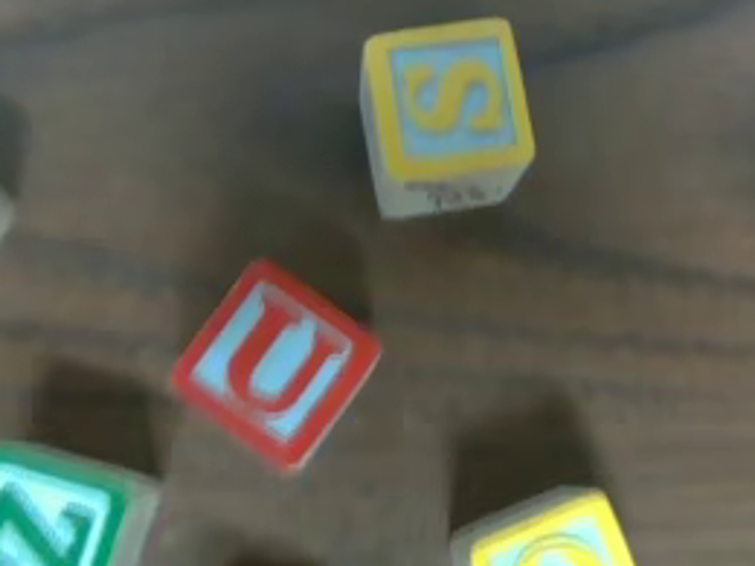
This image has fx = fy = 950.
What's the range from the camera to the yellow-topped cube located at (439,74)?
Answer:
18.6 centimetres
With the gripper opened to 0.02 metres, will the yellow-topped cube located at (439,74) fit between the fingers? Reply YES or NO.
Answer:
NO
